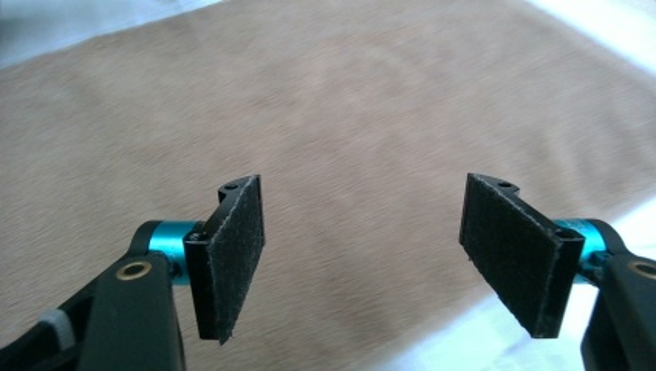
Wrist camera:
**Need depth of the point at <562, 51> from the camera.
(A) 0.804 m
(B) 0.259 m
(C) 0.456 m**
(B) 0.259 m

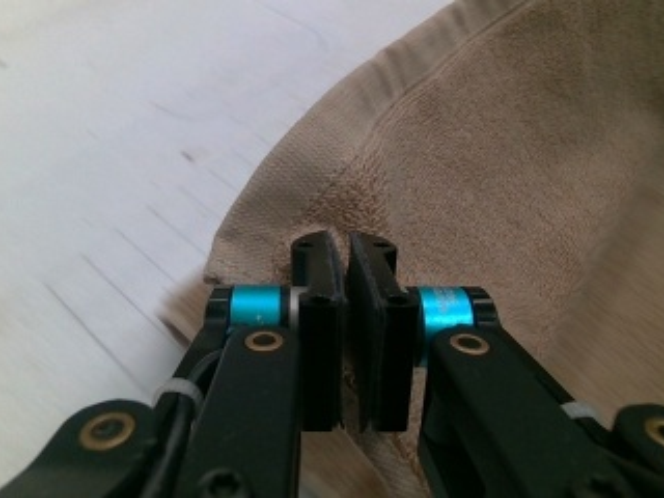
**Need depth of the point at <67, 40> from the camera.
(A) 1.665 m
(B) 0.529 m
(C) 0.298 m
(D) 0.939 m**
(C) 0.298 m

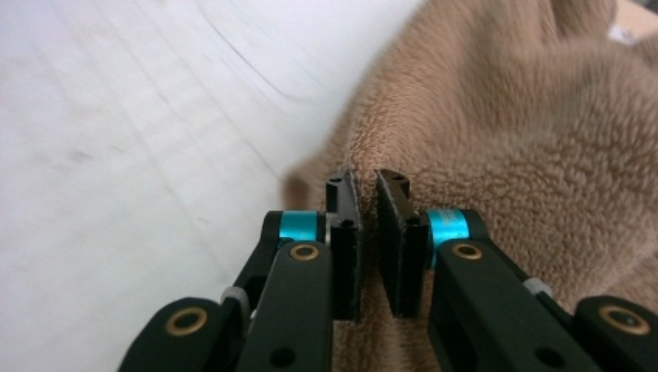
**Need depth of the point at <95, 318> from the camera.
(A) 0.143 m
(B) 0.303 m**
(A) 0.143 m

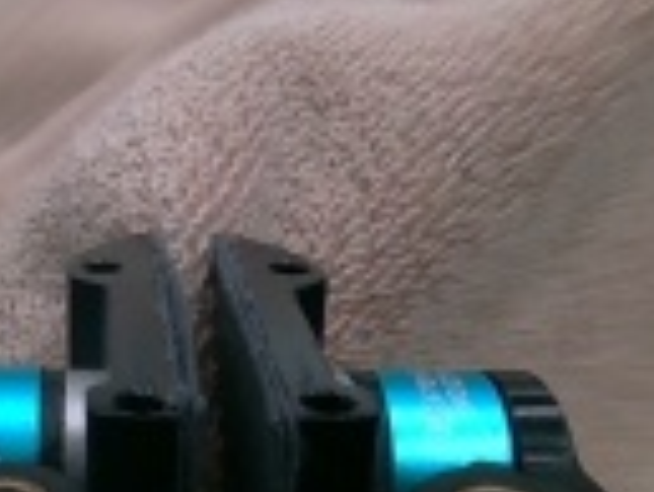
**Need depth of the point at <332, 180> from the camera.
(A) 0.246 m
(B) 0.130 m
(C) 0.467 m
(D) 0.887 m**
(B) 0.130 m

